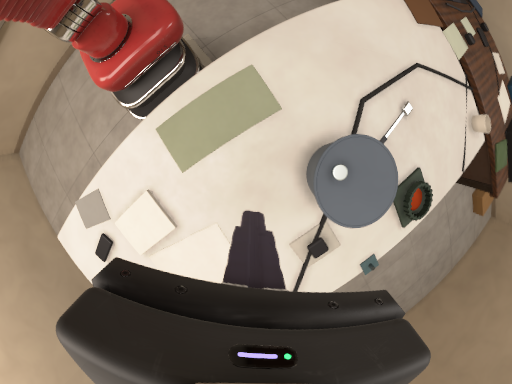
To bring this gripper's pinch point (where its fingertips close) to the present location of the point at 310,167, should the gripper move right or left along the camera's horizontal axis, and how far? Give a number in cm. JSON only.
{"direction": "right", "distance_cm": 14.2}

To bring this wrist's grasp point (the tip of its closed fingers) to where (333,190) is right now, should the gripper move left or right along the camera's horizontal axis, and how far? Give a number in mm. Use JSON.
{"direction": "right", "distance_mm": 165}

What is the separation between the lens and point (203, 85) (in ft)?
1.650

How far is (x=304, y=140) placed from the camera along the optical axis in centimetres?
54.6

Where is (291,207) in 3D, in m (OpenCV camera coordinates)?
(0.106, 0.046, 0.591)

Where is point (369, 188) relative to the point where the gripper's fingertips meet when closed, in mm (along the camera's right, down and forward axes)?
(249, -39, 178)

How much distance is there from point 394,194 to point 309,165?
23.4cm

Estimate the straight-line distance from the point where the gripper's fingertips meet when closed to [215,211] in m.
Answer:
0.401

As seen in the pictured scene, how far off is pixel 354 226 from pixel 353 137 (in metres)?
0.192

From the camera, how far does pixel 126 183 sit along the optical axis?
56.2cm

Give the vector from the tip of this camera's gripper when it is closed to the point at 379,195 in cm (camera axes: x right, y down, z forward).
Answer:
(27.6, -2.3, 17.8)

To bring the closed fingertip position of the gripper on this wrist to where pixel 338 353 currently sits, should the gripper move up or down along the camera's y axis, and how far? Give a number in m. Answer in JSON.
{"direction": "down", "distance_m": 0.017}

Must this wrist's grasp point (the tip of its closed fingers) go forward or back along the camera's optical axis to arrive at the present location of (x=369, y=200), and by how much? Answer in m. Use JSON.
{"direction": "forward", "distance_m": 0.183}

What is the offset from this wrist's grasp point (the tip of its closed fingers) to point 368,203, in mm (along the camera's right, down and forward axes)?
(250, -6, 185)

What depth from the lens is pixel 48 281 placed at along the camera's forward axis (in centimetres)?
103.2

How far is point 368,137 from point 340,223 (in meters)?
0.194

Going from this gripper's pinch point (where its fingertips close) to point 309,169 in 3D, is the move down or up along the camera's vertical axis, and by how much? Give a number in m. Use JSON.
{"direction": "up", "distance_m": 0.089}

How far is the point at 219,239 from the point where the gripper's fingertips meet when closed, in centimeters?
43.2

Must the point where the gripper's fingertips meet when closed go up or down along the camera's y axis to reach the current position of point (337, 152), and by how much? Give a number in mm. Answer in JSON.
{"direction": "up", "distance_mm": 111}

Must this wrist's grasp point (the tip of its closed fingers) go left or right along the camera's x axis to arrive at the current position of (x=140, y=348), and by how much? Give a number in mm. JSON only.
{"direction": "left", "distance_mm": 26}
